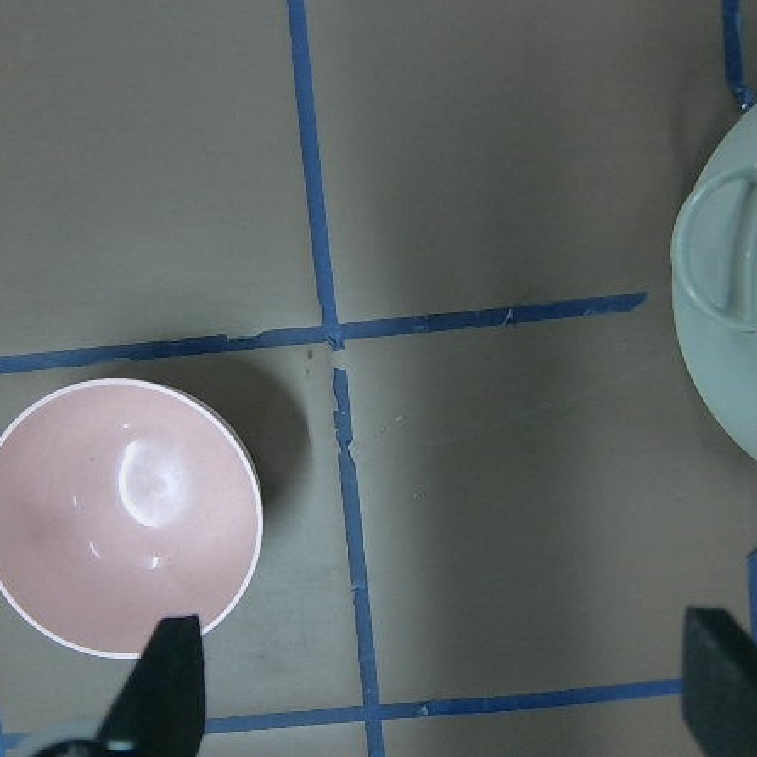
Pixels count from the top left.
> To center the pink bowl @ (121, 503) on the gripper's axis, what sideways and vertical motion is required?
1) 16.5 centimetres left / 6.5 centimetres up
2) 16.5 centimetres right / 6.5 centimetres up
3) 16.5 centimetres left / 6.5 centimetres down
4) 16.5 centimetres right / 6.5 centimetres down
3
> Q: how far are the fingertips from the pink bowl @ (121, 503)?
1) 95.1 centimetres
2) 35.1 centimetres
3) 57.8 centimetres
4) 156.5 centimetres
2
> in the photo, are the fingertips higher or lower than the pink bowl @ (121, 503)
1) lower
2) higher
1
